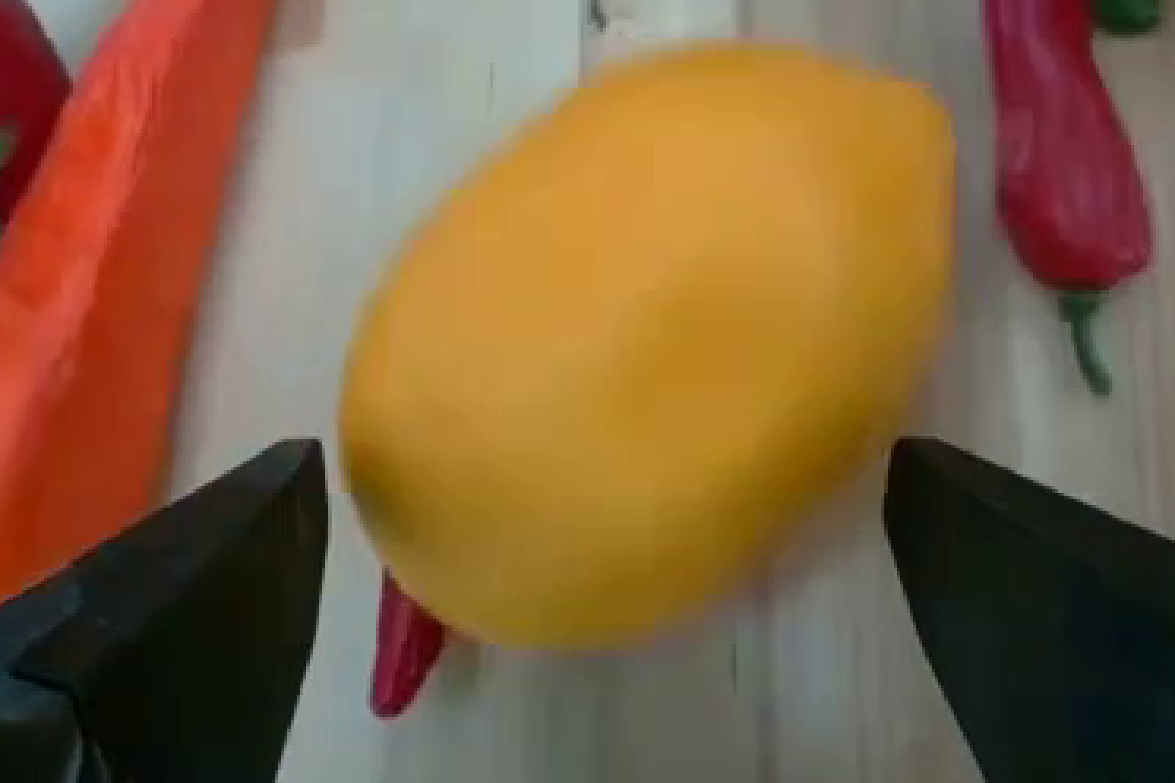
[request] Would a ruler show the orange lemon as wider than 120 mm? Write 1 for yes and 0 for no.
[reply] 0
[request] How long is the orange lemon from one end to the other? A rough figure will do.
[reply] 80 mm
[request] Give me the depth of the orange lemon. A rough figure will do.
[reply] 103 mm
